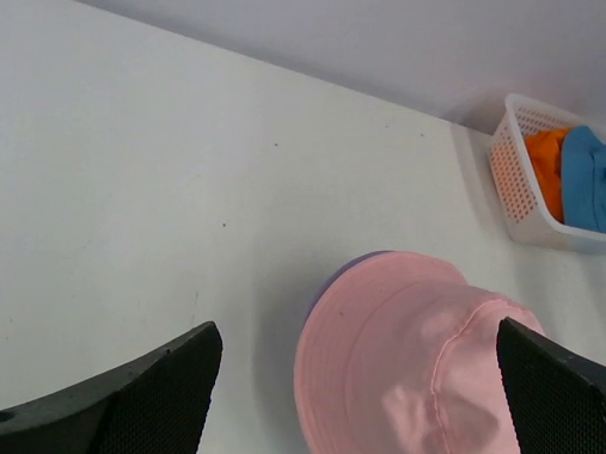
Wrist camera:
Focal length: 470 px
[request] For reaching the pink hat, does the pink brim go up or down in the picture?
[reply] down
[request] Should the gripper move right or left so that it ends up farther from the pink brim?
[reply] right
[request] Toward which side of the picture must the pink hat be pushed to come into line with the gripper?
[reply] left
